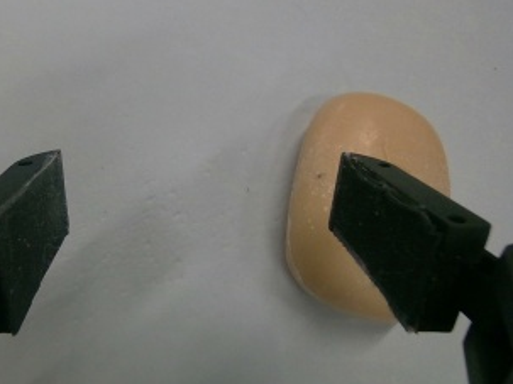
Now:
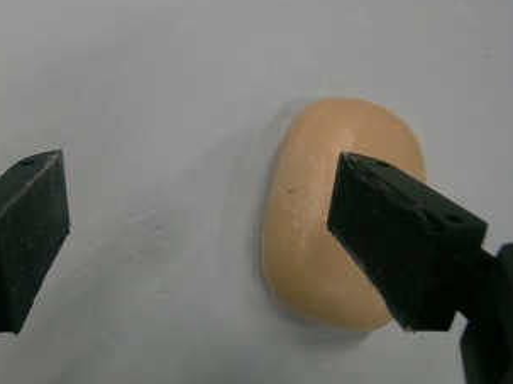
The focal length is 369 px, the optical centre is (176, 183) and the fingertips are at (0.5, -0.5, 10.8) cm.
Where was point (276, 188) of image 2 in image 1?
[303, 174]
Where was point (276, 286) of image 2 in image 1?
[303, 273]
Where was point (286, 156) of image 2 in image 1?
[313, 144]
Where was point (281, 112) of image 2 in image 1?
[302, 106]
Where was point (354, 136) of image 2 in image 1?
[378, 128]
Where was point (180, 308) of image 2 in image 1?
[199, 294]
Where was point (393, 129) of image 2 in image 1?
[414, 124]
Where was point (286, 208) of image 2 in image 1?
[315, 193]
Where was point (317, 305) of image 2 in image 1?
[346, 291]
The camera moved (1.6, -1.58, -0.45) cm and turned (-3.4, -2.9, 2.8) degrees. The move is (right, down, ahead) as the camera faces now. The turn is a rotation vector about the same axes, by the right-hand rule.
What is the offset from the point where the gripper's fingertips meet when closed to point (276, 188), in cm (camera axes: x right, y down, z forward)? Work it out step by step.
Match in image 1: (303, 174)
Lens distortion: small
Corrected for the turn = (303, 174) rotated by (3.4, 2.9, -2.8) degrees = (324, 145)
Shift in x = 324 - 276 = 48 px
Pixels from centre = 324 - 176 = 148 px
Depth = (focal length · move right - pixels from centre · move ahead) / shift = (369 · 1.6 - 148 · (-0.45)) / 48 = (590.4 - (-66.6)) / 48 = 657 / 48 = 13.7 cm
Right of the camera = (x - centre x) · depth / focal length = (276 - 176) · 13.7 / 369 = 3.7 cm
Down from the camera = (y - centre y) · depth / focal length = (188 - 183) · 13.7 / 369 = 0.2 cm
Offset = (right, down, depth) - fingertips = (3.7, 0.2, 13.7) - (0.5, -0.5, 10.8) = (3.2, 0.7, 2.9) cm
Between the fingers? no
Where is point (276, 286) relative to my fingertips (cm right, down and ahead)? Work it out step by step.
Match in image 1: (303, 273)
Lens distortion: small
Corrected for the turn = (303, 273) rotated by (3.4, 2.9, -2.8) degrees = (326, 245)
Shift in x = 326 - 276 = 50 px
Pixels from centre = 326 - 176 = 150 px
Depth = (focal length · move right - pixels from centre · move ahead) / shift = (369 · 1.6 - 150 · (-0.45)) / 50 = (590.4 - (-67.5)) / 50 = 657.9 / 50 = 13.2 cm
Right of the camera = (x - centre x) · depth / focal length = (276 - 176) · 13.2 / 369 = 3.6 cm
Down from the camera = (y - centre y) · depth / focal length = (286 - 183) · 13.2 / 369 = 3.7 cm
Offset = (right, down, depth) - fingertips = (3.6, 3.7, 13.2) - (0.5, -0.5, 10.8) = (3.1, 4.2, 2.4) cm
Between the fingers? no
